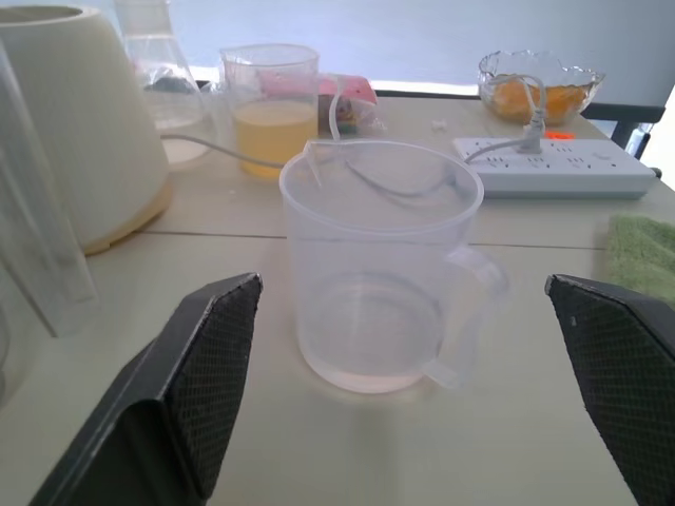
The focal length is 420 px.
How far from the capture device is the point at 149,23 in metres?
0.386

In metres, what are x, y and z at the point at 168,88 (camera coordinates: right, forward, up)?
(-0.167, 0.424, 0.168)

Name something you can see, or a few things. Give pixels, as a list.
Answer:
- low clear plastic cup (382, 265)

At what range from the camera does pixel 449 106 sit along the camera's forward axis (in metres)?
0.569

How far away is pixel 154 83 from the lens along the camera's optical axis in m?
0.413

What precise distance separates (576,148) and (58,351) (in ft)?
1.565

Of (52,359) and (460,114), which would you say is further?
(460,114)

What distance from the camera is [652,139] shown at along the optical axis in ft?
2.687

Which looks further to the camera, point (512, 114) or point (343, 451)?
point (512, 114)

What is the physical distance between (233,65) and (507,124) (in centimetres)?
35.7

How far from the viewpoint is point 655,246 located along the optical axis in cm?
29.4

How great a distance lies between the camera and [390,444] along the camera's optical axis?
0.190 meters

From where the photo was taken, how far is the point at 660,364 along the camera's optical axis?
0.064 metres

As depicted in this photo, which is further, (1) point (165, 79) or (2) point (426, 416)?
(1) point (165, 79)

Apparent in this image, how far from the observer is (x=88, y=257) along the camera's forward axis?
0.954 feet

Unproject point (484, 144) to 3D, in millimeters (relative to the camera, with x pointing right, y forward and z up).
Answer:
(153, 415, 107)

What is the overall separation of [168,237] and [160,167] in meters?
0.073

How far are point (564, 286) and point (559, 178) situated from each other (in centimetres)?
34.1
